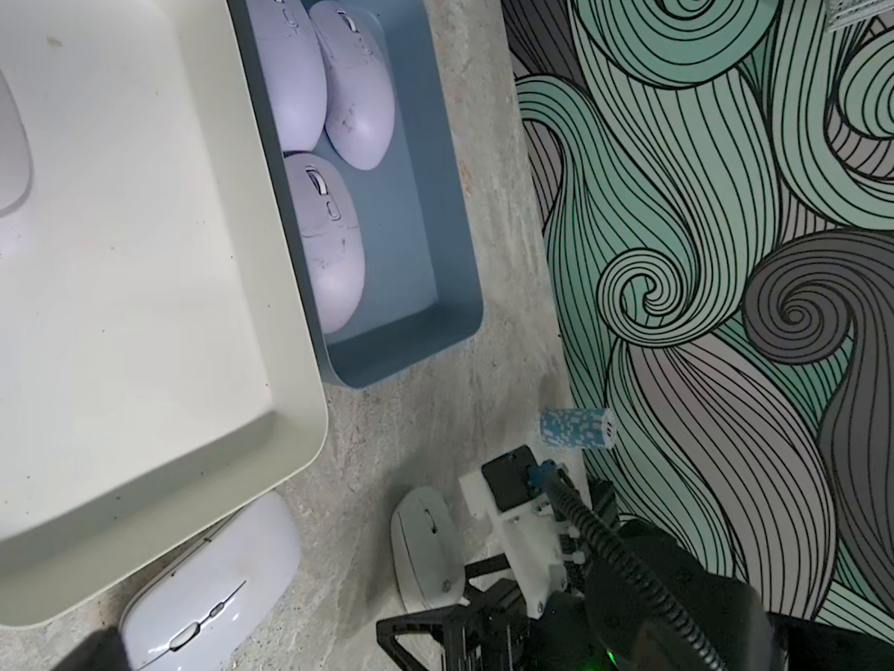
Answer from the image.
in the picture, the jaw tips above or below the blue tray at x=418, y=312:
below
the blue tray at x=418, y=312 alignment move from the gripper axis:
right 3.3 cm, down 10.8 cm
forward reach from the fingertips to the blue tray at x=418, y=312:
35.7 cm
